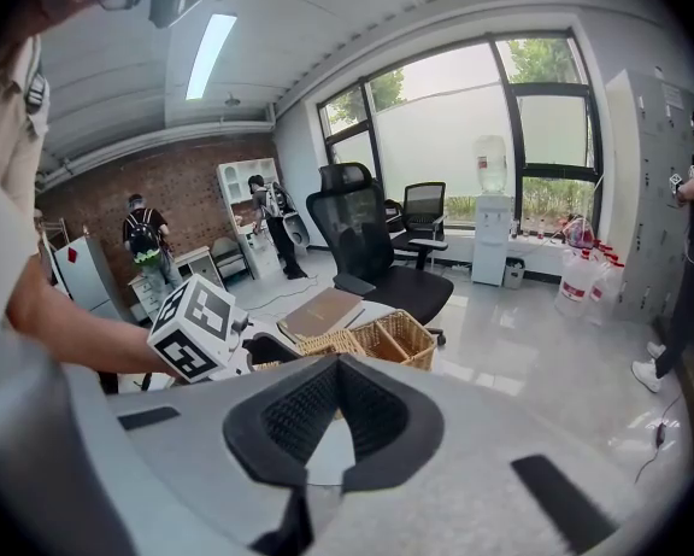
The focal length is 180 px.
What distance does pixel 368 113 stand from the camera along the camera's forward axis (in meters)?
1.965

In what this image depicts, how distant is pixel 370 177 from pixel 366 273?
60.0 centimetres

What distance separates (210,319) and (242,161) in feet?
12.378

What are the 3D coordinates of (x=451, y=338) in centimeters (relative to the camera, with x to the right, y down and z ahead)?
(75.7, 44.7, 120.8)

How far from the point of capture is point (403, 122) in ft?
6.011

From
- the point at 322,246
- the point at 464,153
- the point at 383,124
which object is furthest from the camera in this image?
the point at 322,246

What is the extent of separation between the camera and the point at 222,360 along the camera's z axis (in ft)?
0.472

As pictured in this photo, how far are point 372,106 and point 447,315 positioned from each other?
2.763 meters

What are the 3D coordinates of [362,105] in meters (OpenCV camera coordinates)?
(0.242, -2.483, 1.981)

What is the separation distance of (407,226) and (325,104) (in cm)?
250.9

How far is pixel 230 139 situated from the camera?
7.784 ft

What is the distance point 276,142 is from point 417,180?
9.487 ft

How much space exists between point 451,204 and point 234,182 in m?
3.287

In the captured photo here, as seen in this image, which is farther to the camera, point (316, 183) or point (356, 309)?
point (316, 183)

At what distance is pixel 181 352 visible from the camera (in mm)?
128

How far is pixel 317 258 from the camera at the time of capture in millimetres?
3175

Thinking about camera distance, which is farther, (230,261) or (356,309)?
(230,261)

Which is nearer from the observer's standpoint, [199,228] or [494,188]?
[494,188]

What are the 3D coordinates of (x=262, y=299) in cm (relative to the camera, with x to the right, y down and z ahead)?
(-108.1, 28.9, 218.8)

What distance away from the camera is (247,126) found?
88.30 inches

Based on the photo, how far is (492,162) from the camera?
3.607ft

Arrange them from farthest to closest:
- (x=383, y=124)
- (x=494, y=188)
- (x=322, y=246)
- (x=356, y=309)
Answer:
(x=322, y=246), (x=383, y=124), (x=494, y=188), (x=356, y=309)

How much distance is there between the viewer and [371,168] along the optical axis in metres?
2.451
